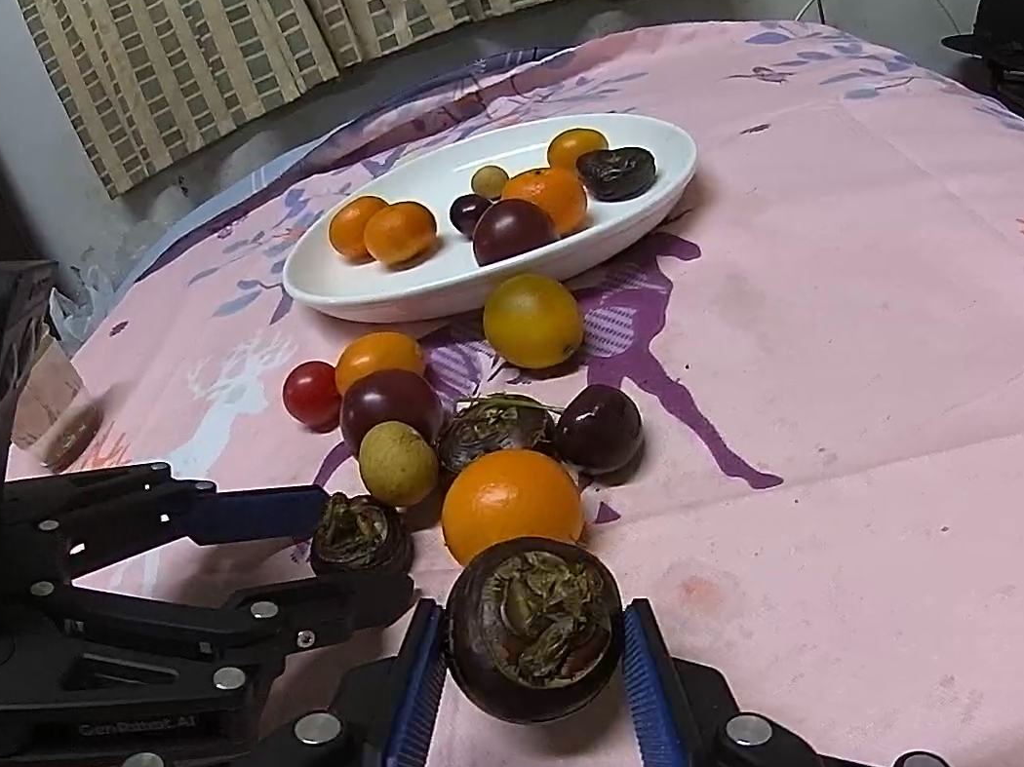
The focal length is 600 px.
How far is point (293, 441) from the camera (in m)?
0.260
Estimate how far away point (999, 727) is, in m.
0.096
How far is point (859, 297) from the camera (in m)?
0.210
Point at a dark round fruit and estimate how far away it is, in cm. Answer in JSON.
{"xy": [533, 608], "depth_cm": 11.0}
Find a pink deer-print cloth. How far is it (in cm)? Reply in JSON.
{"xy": [864, 358], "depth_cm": 18.8}
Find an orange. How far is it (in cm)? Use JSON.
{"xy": [512, 493], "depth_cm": 15.4}
